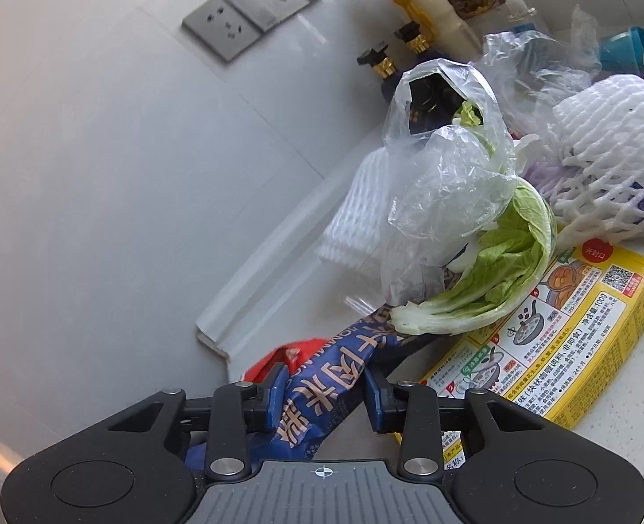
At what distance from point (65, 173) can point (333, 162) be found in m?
0.329

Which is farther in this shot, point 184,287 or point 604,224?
point 184,287

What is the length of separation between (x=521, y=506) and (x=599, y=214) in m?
0.140

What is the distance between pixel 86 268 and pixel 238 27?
0.337 metres

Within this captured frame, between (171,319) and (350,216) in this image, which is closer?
(350,216)

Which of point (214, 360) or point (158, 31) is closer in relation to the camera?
point (158, 31)

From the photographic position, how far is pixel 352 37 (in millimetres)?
348

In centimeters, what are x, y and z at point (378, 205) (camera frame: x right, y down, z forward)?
(4.3, -4.5, 25.3)

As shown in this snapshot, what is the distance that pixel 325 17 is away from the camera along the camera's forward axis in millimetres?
331

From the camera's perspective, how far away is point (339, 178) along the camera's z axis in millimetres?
390

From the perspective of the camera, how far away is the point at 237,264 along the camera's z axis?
15.27 inches

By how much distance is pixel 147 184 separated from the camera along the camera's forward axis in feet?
1.085

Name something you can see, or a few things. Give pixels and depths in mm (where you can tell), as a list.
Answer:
- clear bag [439,183]
- white foam net [611,160]
- cabbage leaf [493,275]
- red packet [308,348]
- blue wrapper [324,382]
- yellow box [590,325]: 107 mm

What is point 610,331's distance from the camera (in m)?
0.097

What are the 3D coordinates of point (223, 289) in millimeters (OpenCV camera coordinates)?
(-120, 32, 389)

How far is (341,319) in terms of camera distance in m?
0.283

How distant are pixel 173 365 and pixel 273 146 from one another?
1.012ft

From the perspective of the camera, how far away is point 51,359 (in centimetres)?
33.4
